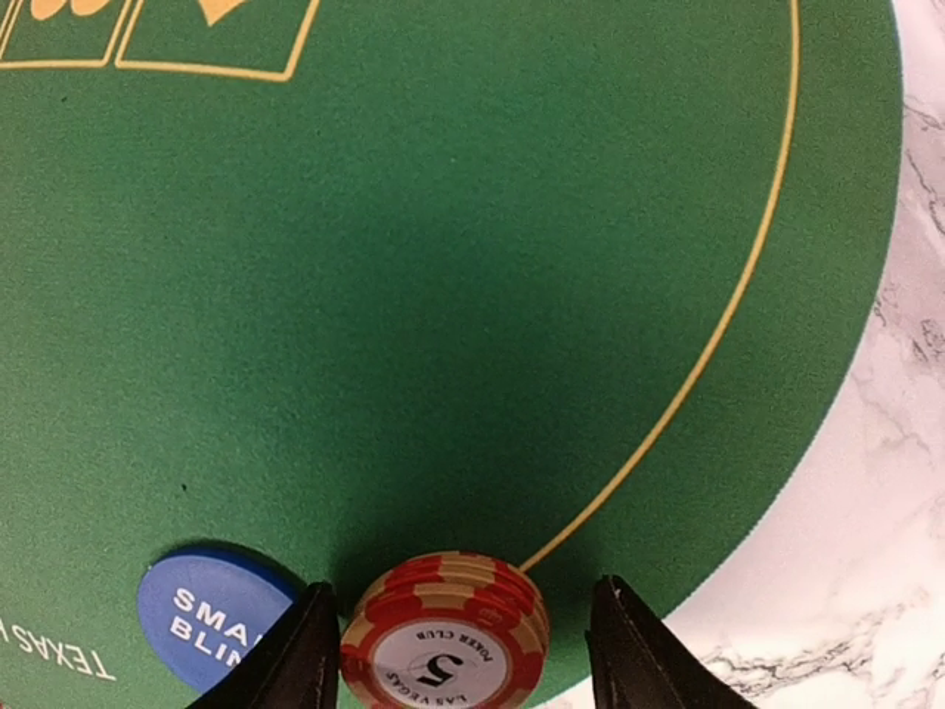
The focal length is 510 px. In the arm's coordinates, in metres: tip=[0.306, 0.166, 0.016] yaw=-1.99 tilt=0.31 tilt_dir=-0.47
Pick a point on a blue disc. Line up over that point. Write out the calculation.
Blue disc: pixel (214, 609)
Spot straight below the gripper: (466, 609)
Error right in the image ≈ -0.056 m
Error up in the image ≈ -0.004 m
Image right, in the arm's axes = (cos(yaw), sin(yaw)) = (cos(-1.99), sin(-1.99)) = (-0.407, -0.913)
Image up, in the arm's axes = (-sin(yaw), cos(yaw)) = (0.913, -0.407)
Move = error right × image right + error up × image up = -0.056 × (-0.407, -0.913) + (-0.004) × (0.913, -0.407) = (0.019, 0.053) m
New position = tip + move = (0.306, 0.166) + (0.019, 0.053) = (0.325, 0.219) m
Distance to move = √(0.019² + 0.053²) = 0.056 m
Lined up before the move (within 0.02 m)? 0.056 ≥ 0.02, so no
